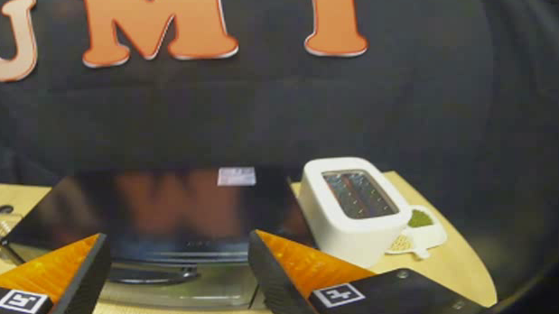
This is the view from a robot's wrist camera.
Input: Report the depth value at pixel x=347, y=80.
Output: 0.705 meters
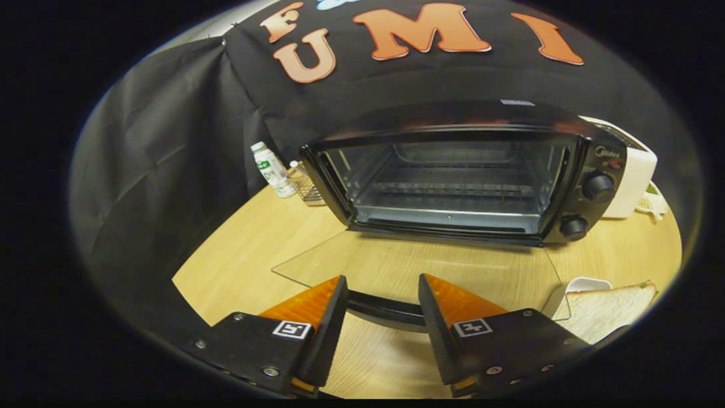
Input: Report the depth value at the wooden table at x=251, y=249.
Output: 0.482 meters
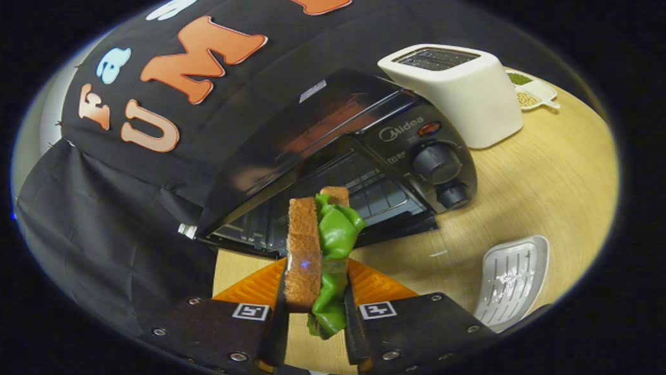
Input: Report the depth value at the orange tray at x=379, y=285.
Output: 0.097 meters
